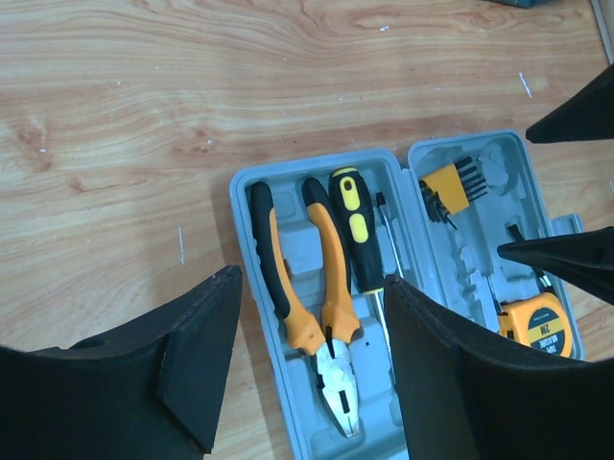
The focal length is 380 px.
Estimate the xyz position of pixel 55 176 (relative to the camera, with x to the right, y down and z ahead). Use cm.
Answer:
(-14.5, -3.2, 20.8)

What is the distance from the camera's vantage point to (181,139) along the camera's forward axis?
0.773ft

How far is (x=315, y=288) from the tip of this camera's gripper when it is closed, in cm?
9.7

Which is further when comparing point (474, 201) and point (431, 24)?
point (431, 24)

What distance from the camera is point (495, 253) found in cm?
29.0

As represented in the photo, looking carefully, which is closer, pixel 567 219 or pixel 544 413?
pixel 544 413

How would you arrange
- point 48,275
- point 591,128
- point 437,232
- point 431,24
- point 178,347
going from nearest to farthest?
1. point 178,347
2. point 48,275
3. point 591,128
4. point 437,232
5. point 431,24

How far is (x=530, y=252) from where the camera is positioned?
0.694 feet

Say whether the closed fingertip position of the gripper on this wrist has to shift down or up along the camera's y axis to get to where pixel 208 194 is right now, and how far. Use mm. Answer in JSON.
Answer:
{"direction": "up", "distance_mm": 43}

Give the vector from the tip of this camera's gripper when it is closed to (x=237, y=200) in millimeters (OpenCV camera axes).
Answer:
(-44, -38, 73)

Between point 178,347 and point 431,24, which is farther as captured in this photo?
point 431,24

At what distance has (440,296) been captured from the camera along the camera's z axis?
0.850ft

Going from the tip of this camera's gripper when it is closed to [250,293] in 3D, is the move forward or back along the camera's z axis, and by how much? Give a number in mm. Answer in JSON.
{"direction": "forward", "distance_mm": 72}

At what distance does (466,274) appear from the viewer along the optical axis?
0.28 m

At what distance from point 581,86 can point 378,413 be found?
0.39 m

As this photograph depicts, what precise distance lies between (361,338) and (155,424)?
18.2cm

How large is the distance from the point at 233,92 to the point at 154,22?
0.07m

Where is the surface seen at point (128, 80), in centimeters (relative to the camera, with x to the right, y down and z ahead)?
(-11.4, -9.5, 22.9)

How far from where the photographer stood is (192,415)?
9.3cm

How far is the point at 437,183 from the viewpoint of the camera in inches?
11.12

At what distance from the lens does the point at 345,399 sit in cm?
22.6

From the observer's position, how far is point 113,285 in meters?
0.21

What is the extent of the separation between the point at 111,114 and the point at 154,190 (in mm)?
52

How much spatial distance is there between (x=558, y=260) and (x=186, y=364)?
190 millimetres

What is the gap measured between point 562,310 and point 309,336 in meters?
0.22

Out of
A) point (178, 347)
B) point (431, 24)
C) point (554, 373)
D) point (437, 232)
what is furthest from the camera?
point (431, 24)

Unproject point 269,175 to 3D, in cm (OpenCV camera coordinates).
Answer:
(-2.7, -3.5, 23.1)
